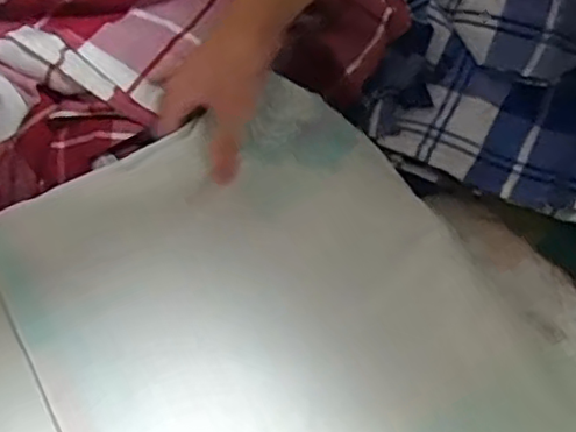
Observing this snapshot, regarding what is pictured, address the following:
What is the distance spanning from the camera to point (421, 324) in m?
0.549

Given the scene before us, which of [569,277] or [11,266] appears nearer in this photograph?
[11,266]

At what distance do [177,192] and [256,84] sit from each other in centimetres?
9.9

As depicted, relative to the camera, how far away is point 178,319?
21.03 inches

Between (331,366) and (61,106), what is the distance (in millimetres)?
289

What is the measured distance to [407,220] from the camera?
573 millimetres

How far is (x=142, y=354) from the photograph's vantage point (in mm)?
525

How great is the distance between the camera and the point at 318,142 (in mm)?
553

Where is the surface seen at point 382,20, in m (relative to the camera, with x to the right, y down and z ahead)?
(0.074, -0.154, 0.567)

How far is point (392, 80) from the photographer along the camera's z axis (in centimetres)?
59.8

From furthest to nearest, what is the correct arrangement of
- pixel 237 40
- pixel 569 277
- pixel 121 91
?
1. pixel 569 277
2. pixel 121 91
3. pixel 237 40

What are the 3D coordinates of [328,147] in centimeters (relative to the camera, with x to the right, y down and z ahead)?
(3.1, -5.3, 55.7)

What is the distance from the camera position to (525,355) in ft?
1.818

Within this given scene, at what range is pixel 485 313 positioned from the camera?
0.561 meters

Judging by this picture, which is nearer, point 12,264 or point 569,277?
point 12,264

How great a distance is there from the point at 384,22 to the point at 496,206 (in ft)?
0.609

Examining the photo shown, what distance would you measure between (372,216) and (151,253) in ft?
0.556

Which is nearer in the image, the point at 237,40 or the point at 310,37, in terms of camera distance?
the point at 237,40

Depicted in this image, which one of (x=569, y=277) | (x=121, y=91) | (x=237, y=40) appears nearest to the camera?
(x=237, y=40)

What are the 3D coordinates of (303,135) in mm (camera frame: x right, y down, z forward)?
(11, -61, 547)

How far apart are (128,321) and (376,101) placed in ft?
0.856

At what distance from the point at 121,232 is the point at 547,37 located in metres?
0.375

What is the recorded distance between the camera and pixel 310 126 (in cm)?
54.7
